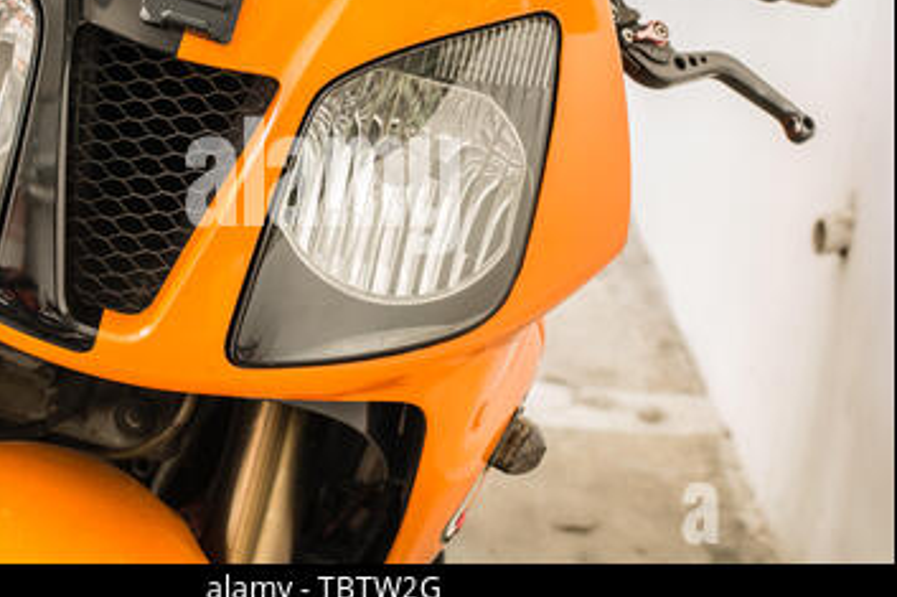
Is the right headlight lens near (x=405, y=201)'s width under 0.067 m? no
What's the as-the-crow-flies distance from the right headlight lens near (x=405, y=201) to the brake lever near (x=694, y=67)? Roughly is fine. Reply in plain English. Looks like 0.3 m.
